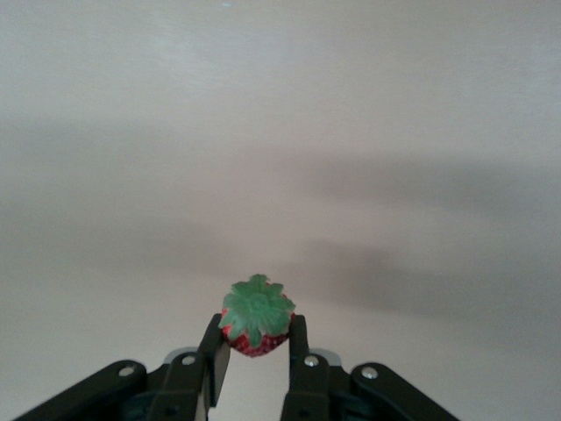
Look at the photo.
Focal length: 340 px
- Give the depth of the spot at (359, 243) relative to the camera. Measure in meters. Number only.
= 0.256
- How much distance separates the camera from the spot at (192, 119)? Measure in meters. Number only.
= 0.245
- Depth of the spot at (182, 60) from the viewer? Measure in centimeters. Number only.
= 23.4
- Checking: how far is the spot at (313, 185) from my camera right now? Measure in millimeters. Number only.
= 248
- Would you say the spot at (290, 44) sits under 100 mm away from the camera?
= no
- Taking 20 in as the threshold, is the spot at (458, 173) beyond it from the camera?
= no
